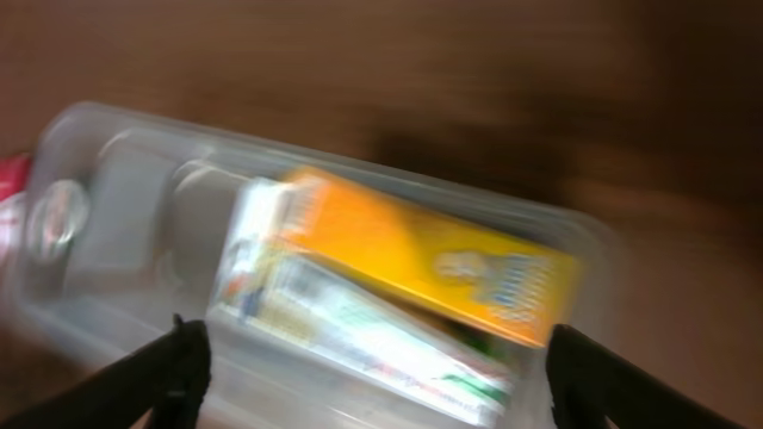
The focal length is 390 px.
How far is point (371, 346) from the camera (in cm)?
18.4
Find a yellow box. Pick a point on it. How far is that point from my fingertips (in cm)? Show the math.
Where the fingertips would meet: pixel (377, 354), depth ≈ 9.5 cm
Yellow box: pixel (485, 278), depth ≈ 16.8 cm
Forward = object depth − fingertip depth = 16.8 − 9.5 = 7.3 cm
Right of the fingertips ≈ 4.7 cm
Down from the fingertips ≈ -0.6 cm
Distance = √(forward² + right² + down²) = √(7.3² + 4.7² + (-0.6)²) = 8.7 cm
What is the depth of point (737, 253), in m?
0.214
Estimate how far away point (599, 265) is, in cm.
23.2
